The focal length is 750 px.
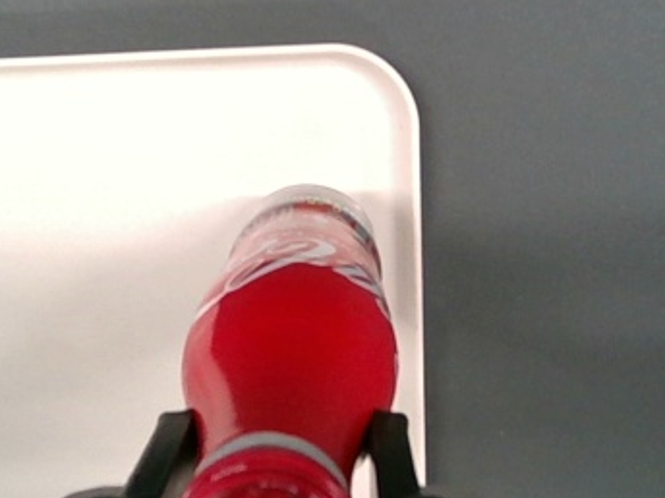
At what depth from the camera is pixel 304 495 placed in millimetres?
112

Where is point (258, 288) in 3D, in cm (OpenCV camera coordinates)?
(-1.7, 0.9, 17.2)

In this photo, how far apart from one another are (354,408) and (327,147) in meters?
0.18

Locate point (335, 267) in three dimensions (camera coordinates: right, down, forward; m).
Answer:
(0.001, 0.004, 0.181)

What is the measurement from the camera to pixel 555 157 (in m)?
0.32

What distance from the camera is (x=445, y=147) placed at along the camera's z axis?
0.32 metres

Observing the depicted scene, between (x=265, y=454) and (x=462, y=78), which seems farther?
(x=462, y=78)

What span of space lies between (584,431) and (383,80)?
0.18 metres

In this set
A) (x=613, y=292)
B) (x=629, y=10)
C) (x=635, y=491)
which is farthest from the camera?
(x=635, y=491)

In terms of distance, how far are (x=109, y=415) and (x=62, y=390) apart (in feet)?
0.08

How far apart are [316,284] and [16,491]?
25.4cm

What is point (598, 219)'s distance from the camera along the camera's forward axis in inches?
12.79

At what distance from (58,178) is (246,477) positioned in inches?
9.34

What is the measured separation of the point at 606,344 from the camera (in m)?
0.34

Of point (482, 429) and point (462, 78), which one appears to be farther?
point (482, 429)

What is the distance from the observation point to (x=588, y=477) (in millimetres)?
354

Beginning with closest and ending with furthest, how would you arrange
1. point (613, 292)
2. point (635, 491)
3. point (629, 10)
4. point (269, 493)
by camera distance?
point (269, 493) → point (629, 10) → point (613, 292) → point (635, 491)

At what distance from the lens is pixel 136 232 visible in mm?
323

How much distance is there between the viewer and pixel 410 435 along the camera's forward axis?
0.34 metres

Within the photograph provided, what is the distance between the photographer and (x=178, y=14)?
0.30 m

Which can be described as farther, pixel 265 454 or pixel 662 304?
pixel 662 304

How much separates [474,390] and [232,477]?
0.24 m

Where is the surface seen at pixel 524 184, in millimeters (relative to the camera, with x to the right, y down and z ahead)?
(83, -28, 321)
